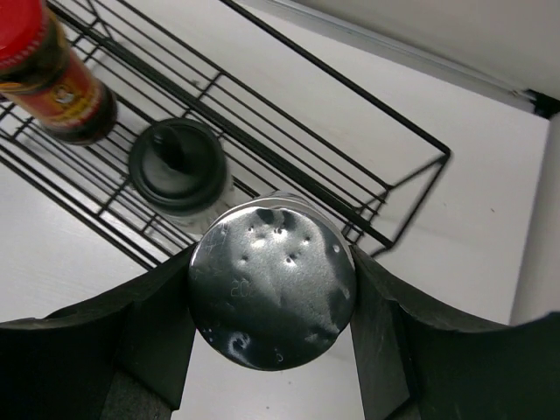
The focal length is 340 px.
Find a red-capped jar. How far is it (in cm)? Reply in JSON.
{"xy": [44, 76], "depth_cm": 22.3}
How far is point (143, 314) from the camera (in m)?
0.086
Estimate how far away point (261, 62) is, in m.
0.506
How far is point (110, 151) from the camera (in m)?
0.462
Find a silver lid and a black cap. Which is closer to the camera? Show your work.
Silver lid: at (273, 276), depth ≈ 11.6 cm
Black cap: at (178, 166), depth ≈ 20.8 cm
Comparison: 11.6 < 20.8
Closer to the camera: silver lid
